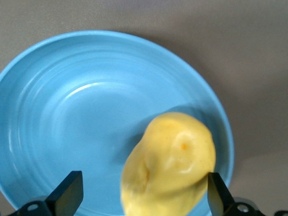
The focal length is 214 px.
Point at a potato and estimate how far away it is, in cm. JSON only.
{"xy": [168, 167], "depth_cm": 14.1}
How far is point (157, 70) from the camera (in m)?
0.161
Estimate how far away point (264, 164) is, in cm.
18.9
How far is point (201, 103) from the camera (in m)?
0.164
